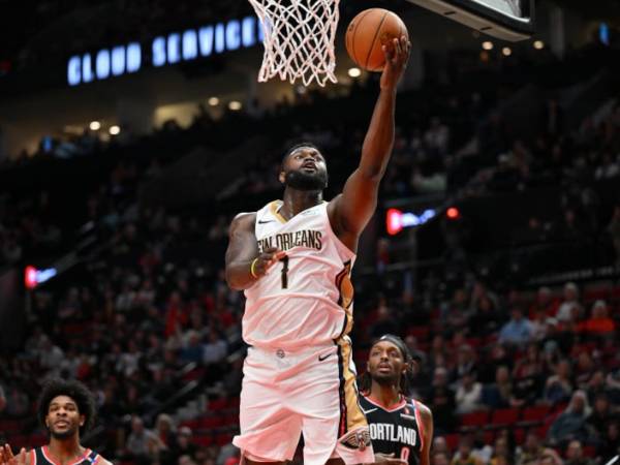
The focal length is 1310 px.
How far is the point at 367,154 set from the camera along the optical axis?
20.2 ft

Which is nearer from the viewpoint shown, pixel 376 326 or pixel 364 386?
pixel 364 386

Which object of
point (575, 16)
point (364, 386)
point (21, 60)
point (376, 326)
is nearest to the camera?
point (364, 386)

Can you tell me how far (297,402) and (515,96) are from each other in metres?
19.1

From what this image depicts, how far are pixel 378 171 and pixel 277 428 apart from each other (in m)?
1.32

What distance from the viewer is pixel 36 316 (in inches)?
997

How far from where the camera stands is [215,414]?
1823cm

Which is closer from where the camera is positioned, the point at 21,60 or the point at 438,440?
the point at 438,440

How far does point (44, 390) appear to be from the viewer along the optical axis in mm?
7617

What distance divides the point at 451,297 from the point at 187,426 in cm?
411

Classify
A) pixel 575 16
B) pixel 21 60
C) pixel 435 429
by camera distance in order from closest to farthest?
pixel 435 429 → pixel 575 16 → pixel 21 60

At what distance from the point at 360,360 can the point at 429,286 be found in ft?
7.07

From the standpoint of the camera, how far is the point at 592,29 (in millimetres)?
28391

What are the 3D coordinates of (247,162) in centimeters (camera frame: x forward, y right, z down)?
(2894, -138, -154)

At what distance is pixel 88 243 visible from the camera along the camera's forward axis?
92.9ft

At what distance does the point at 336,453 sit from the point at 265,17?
288 centimetres

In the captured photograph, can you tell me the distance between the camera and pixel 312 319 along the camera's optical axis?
20.5 ft

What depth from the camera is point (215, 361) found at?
19.7 meters

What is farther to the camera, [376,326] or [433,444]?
[376,326]

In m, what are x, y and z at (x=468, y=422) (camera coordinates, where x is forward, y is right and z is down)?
(14.10, 1.71, 2.04)

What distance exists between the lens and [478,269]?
18.8 meters

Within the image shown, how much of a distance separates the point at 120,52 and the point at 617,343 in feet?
63.9

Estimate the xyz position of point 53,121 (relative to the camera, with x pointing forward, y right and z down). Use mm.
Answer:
(36500, -7160, -3097)
